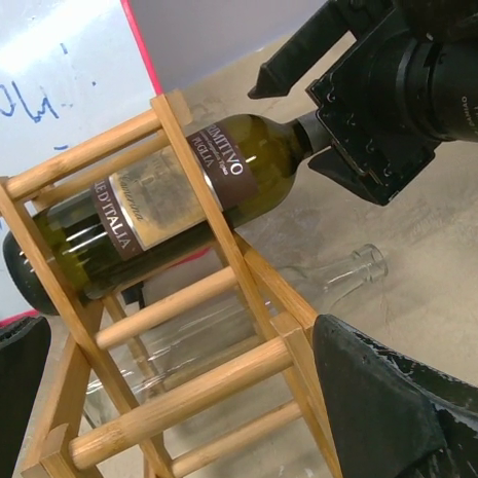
Camera view: the wine bottle at (126, 225) left or right of the gripper? Reply in plain English. It's left for the wine bottle at (126, 225).
how far the wine rack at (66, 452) from gripper fingers
Roughly is fine. Reply in plain English. It's 3 in.
remaining TCP advance to the wine bottle at (126, 225)? Roughly is fine. Reply in plain English. 4 in or so.
